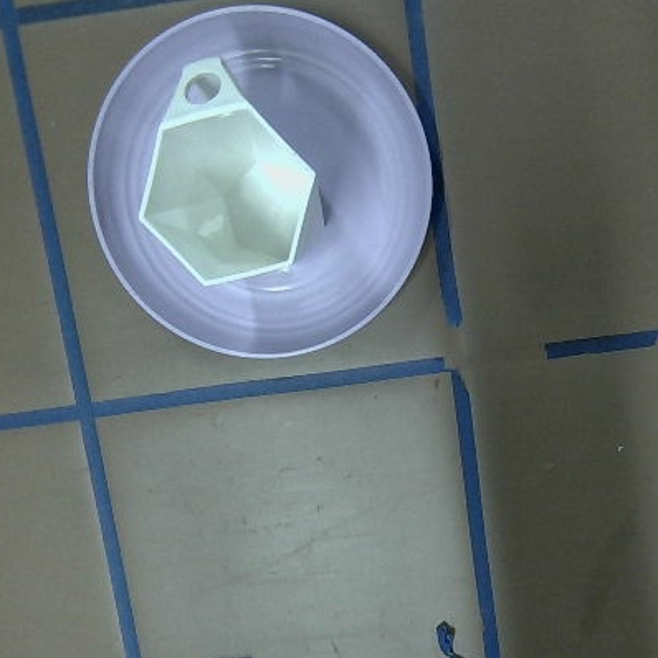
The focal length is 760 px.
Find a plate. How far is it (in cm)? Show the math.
Location: (321, 88)
Edges: (88, 181), (430, 181)
Span in the image = 430 − 88 = 342 px
True span ≈ 20.0 cm
Distance = focal length × true span / span in the image = 760 × 20.0 / 342 = 44.4 cm
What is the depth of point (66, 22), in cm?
45.4
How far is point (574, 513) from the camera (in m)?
0.50
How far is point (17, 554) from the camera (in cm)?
50.6
